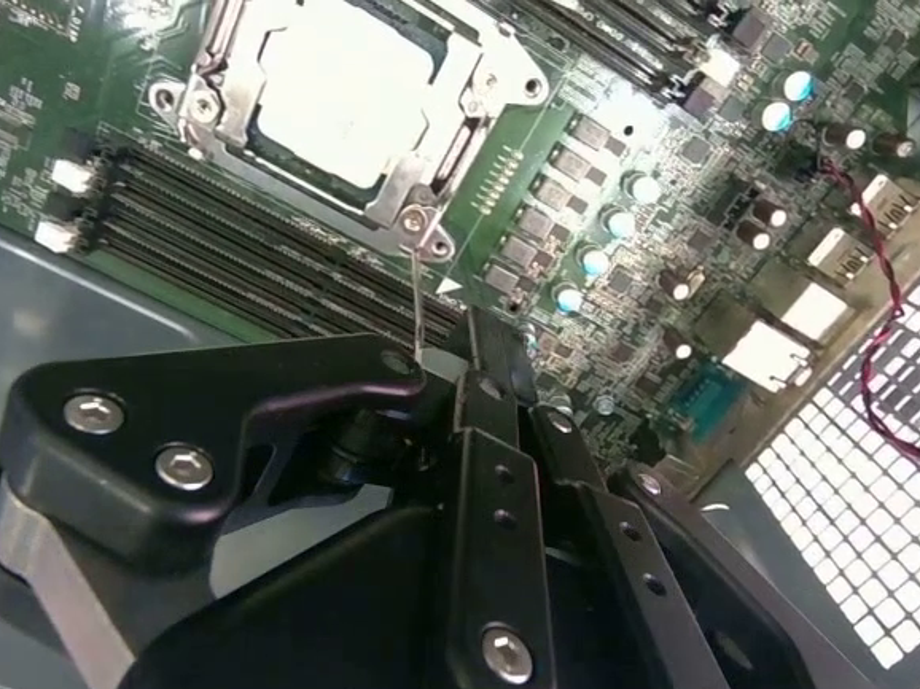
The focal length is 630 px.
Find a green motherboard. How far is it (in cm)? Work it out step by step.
Pixel: (591, 171)
Edges: (13, 229), (895, 229)
Span in pixels = 895 - 13 = 882 px
Physical span: about 28.3 cm
Distance = focal length * physical span / span in pixels = 630 * 28.3 / 882 = 20.2 cm
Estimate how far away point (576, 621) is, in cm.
8.1
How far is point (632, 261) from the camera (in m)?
0.213
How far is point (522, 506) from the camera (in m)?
0.087
